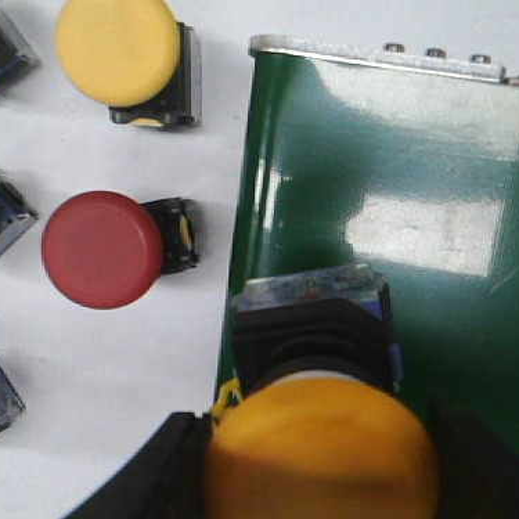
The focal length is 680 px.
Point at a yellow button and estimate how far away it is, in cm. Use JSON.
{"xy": [116, 44], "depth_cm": 21.0}
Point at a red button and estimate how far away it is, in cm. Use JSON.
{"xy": [101, 241], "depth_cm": 21.7}
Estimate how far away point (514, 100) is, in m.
0.216
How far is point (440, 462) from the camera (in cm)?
12.0
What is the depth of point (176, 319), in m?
0.297
